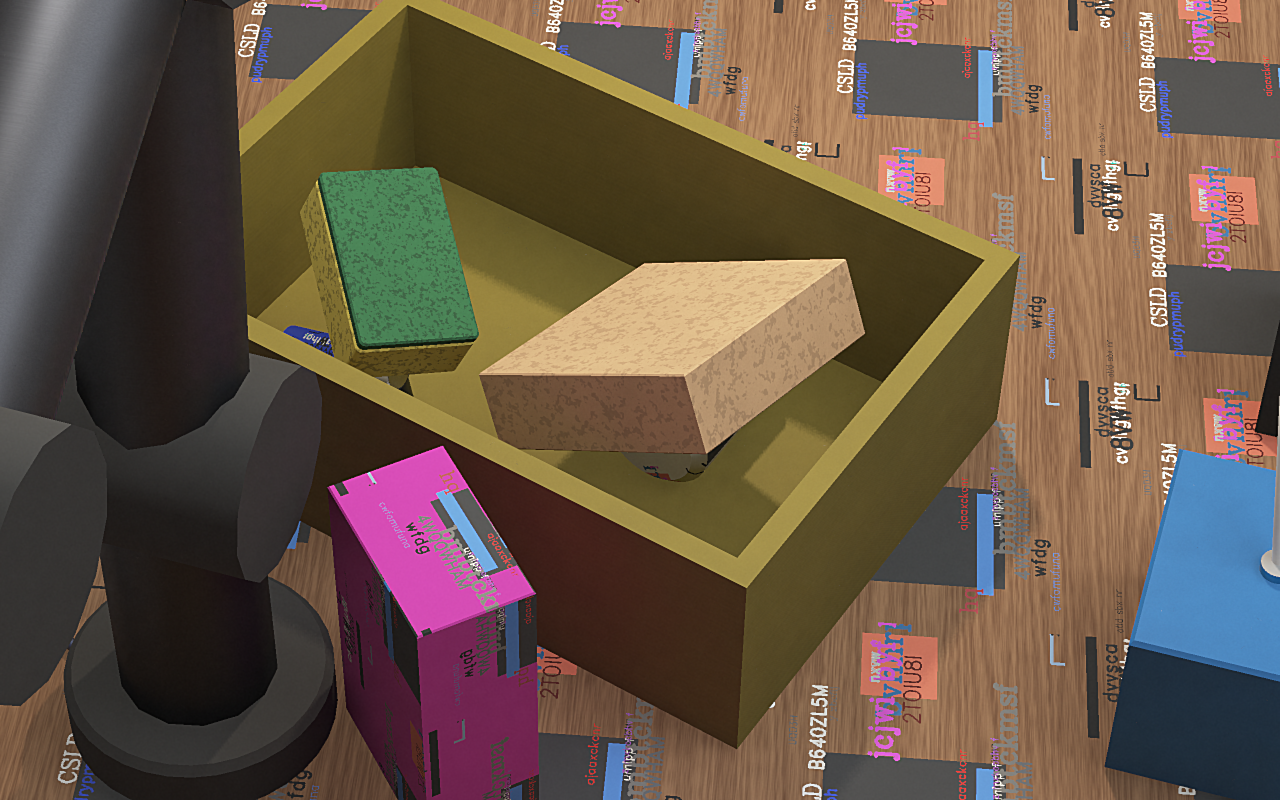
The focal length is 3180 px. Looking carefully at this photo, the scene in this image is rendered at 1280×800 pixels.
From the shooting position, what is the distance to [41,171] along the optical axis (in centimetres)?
109.9

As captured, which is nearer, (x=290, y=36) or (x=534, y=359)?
(x=534, y=359)

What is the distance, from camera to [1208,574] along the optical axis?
4.840ft

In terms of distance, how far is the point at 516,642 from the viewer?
1394 millimetres

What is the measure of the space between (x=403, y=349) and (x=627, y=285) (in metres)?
0.120

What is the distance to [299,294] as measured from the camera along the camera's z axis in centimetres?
172.5

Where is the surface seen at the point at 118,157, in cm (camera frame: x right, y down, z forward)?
(-18.5, -8.6, 112.8)

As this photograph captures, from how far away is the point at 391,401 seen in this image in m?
1.511

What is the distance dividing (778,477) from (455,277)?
0.646 ft

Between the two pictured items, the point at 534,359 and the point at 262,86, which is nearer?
the point at 534,359

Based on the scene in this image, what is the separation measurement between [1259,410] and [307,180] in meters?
0.517

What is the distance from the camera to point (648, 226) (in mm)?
1714

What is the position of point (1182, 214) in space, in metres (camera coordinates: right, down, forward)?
(0.304, -0.104, 1.783)

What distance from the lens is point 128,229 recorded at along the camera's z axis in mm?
1272

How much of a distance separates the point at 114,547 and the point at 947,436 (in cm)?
44.1

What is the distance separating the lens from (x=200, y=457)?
52.91 inches

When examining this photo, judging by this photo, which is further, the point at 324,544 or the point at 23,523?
the point at 324,544
